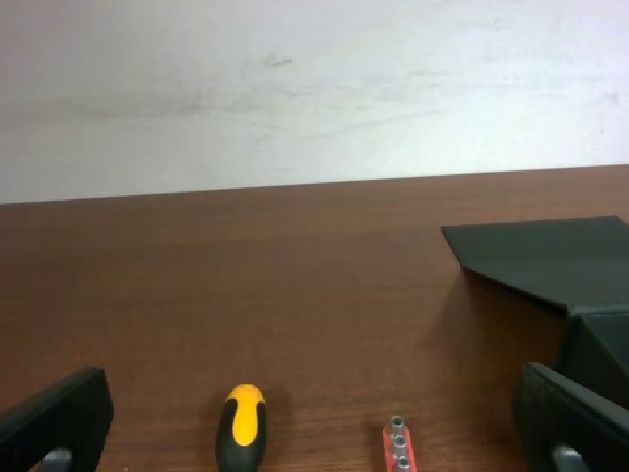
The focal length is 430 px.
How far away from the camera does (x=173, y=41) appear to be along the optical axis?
52.2 centimetres

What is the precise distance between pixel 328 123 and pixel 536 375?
0.527 meters

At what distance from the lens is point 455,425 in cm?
27.3

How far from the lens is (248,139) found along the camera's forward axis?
58.6 centimetres

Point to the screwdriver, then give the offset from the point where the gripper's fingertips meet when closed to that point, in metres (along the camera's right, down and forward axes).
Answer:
(243, 426), offset (-0.041, 0.077, 0.151)

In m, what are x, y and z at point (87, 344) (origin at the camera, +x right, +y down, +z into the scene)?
(-0.191, 0.091, 0.355)

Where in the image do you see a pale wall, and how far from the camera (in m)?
(286, 91), 0.557 m

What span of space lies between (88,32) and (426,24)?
413 millimetres

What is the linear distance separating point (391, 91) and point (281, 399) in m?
0.423

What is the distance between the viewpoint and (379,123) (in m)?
0.584

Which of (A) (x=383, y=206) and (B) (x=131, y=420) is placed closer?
(B) (x=131, y=420)

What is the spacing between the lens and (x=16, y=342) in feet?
1.179

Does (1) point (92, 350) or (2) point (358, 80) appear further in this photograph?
(2) point (358, 80)

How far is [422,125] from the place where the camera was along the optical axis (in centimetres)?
58.8

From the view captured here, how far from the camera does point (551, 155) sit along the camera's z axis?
0.616m

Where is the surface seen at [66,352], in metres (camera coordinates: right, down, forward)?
(-0.205, 0.096, 0.349)

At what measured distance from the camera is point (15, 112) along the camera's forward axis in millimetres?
553

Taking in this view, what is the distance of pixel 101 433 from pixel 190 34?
20.73 inches

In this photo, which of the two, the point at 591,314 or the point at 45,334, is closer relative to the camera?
the point at 591,314
